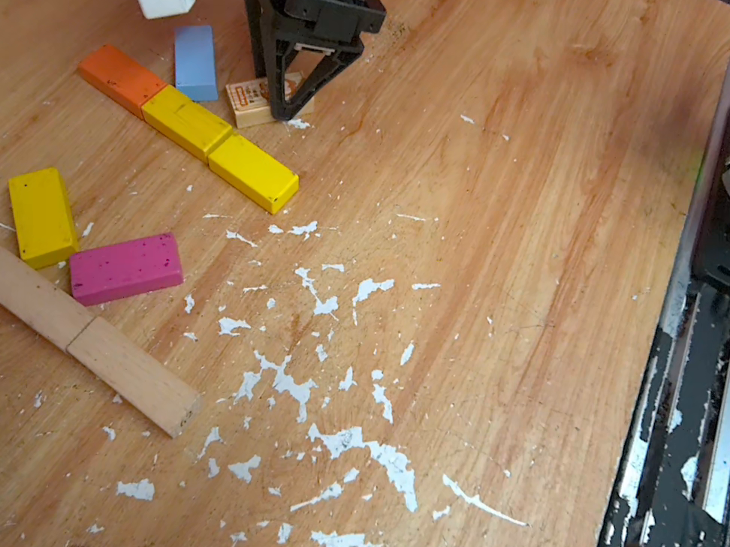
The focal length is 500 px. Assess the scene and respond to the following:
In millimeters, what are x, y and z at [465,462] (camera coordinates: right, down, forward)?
(58, 102, 289)

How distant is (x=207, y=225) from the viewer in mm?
336

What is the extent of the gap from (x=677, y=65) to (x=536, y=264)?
26.9 cm

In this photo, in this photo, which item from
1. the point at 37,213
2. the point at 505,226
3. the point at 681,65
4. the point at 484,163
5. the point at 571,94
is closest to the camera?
the point at 37,213

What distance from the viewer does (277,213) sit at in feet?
1.141

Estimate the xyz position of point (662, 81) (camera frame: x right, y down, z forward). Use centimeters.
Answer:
(26.7, -16.2, 46.5)

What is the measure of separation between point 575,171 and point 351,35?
20.0cm

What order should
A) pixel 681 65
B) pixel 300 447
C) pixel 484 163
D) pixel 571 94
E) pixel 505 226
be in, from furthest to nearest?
pixel 681 65, pixel 571 94, pixel 484 163, pixel 505 226, pixel 300 447

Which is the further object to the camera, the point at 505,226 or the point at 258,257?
the point at 505,226

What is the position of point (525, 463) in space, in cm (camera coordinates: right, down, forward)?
(9.3, 10.4, 29.3)

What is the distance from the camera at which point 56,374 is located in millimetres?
281

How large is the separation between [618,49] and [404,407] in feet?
1.257

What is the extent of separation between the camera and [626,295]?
0.355 metres

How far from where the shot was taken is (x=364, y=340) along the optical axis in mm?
314

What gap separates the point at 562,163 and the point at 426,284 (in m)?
0.157

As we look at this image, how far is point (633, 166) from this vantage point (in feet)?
1.352

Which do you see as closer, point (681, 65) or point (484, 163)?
point (484, 163)

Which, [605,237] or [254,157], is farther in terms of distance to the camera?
[605,237]

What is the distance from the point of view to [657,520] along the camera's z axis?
0.291 m

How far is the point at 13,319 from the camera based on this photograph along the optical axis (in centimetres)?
29.1

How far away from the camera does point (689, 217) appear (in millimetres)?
398

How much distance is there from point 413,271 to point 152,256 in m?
0.167

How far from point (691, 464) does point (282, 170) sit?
312 millimetres
